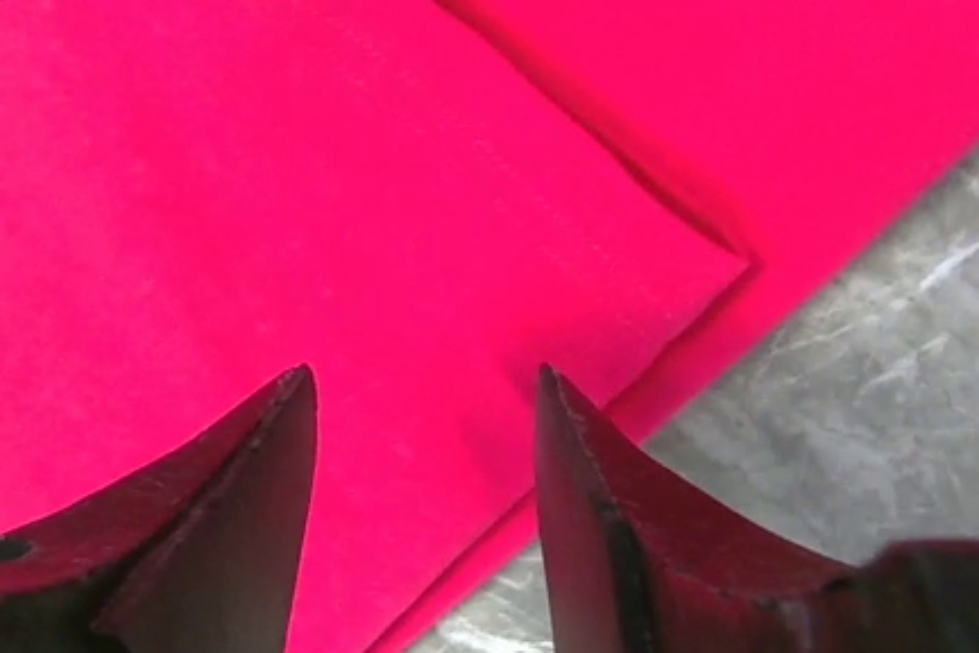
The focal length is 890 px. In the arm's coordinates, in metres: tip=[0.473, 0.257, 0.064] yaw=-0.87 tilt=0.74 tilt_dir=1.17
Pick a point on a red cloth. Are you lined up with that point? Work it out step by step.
Red cloth: pixel (109, 148)
Spot straight below the gripper: (484, 343)
Offset right in the picture ≈ -0.089 m
Offset up in the picture ≈ 0.036 m
Picture right, in the arm's axes = (cos(yaw), sin(yaw)) = (cos(-0.87), sin(-0.87)) = (0.645, -0.764)
Picture up, in the arm's axes = (-sin(yaw), cos(yaw)) = (0.764, 0.645)
Move = offset right × picture right + offset up × picture up = -0.089 × (0.645, -0.764) + 0.036 × (0.764, 0.645) = (-0.030, 0.091) m
New position = tip + move = (0.473, 0.257) + (-0.030, 0.091) = (0.443, 0.348) m
Distance to move = √((-0.030)² + 0.091²) = 0.096 m
Lined up (within 0.02 m)? 0.096 ≥ 0.02, so no
